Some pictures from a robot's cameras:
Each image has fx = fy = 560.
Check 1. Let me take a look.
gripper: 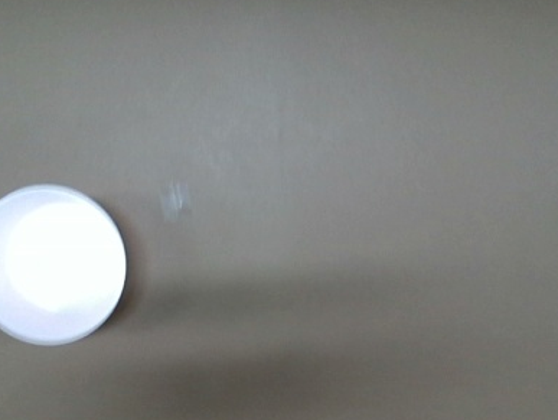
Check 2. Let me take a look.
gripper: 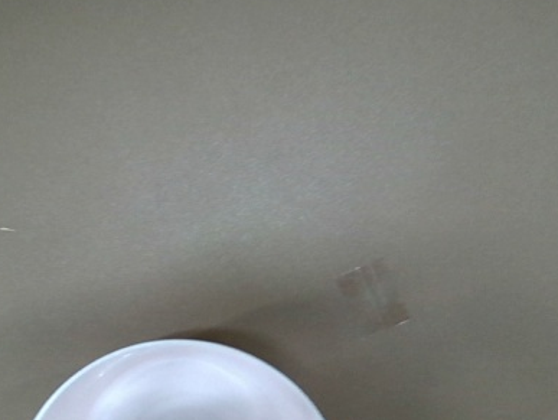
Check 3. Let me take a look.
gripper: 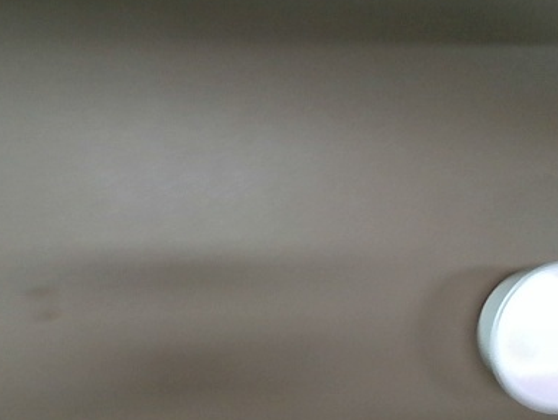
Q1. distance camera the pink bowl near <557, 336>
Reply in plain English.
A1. In this image, the depth of the pink bowl near <557, 336> is roughly 19.9 inches.

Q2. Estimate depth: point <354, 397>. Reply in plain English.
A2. The camera sees point <354, 397> at a depth of 19.1 inches.

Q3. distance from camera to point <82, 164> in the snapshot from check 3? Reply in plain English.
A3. The depth of point <82, 164> in the snapshot from check 3 is 17.6 inches.

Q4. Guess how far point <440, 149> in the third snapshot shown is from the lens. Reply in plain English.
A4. The distance between the lens and point <440, 149> in the third snapshot shown is 19.5 inches.

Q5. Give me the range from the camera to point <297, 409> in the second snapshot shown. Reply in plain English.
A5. The camera sees point <297, 409> in the second snapshot shown at a depth of 8.1 inches.

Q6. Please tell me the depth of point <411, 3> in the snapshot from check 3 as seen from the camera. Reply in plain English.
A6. Point <411, 3> in the snapshot from check 3 is at a depth of 19.4 inches.

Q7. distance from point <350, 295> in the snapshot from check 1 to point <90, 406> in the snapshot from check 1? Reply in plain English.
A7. The real-world distance between point <350, 295> in the snapshot from check 1 and point <90, 406> in the snapshot from check 1 is approximately 9.5 inches.

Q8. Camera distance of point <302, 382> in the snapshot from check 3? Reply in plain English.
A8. Point <302, 382> in the snapshot from check 3 is at a depth of 18.8 inches.

